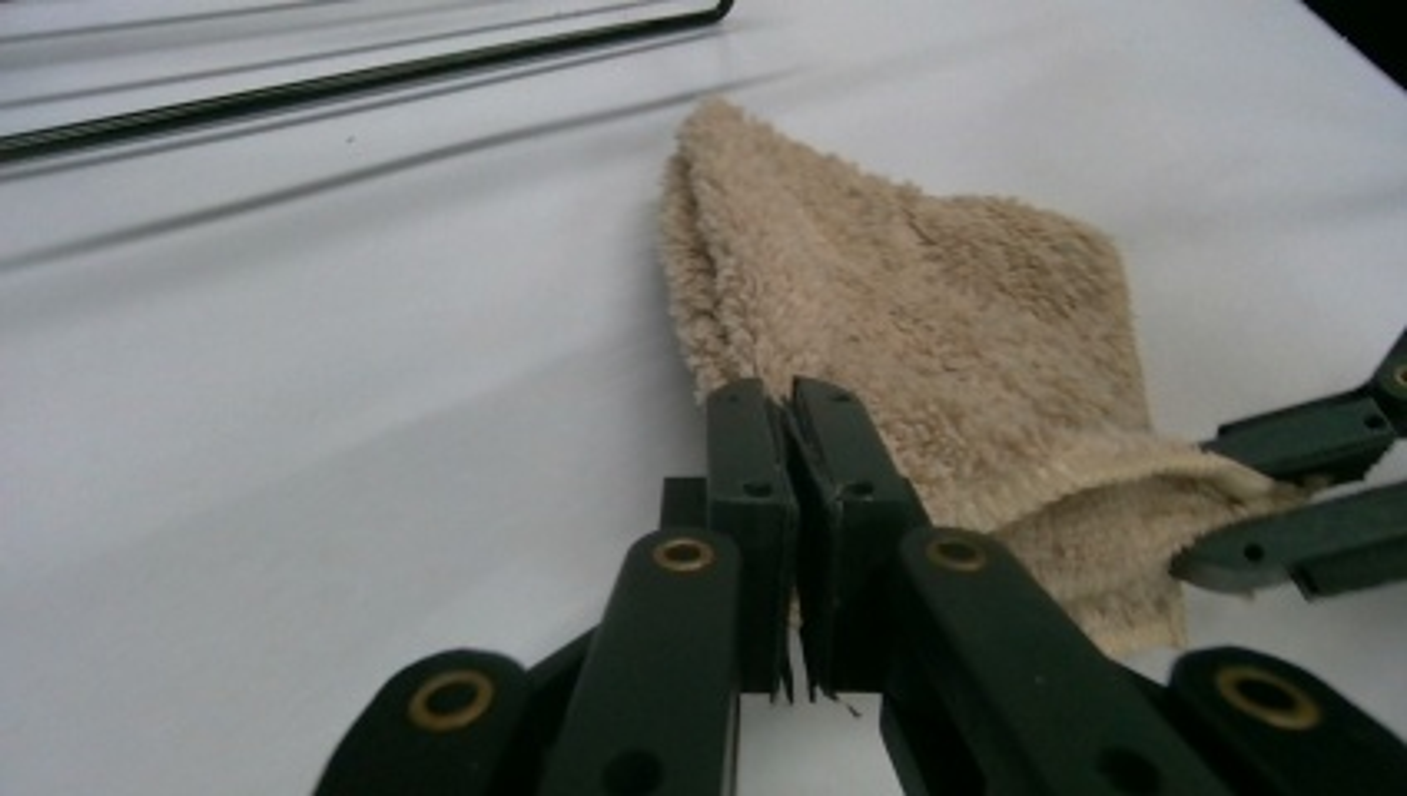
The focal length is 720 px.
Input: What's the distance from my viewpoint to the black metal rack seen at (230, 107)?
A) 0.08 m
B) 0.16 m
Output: B
